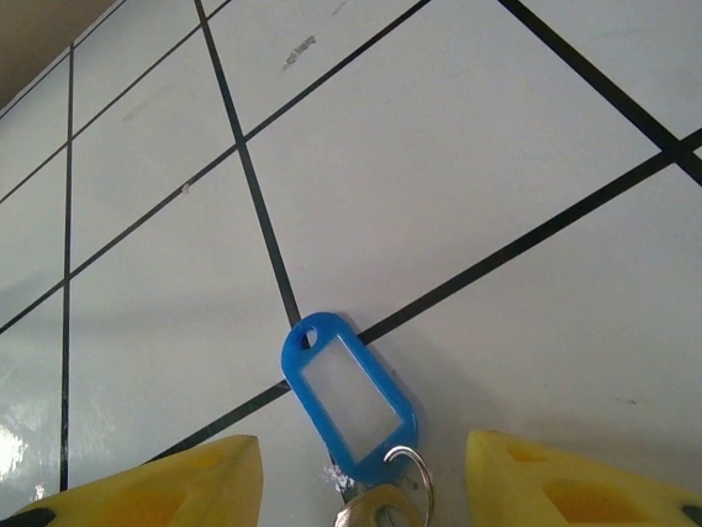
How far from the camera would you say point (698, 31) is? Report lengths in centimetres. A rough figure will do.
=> 12 centimetres.
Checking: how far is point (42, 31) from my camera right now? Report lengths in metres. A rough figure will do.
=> 0.36 metres.
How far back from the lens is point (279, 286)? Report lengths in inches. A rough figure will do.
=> 6 inches.
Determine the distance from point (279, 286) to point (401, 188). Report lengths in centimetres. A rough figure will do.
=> 5 centimetres.
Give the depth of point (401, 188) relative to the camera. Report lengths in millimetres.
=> 141 millimetres.
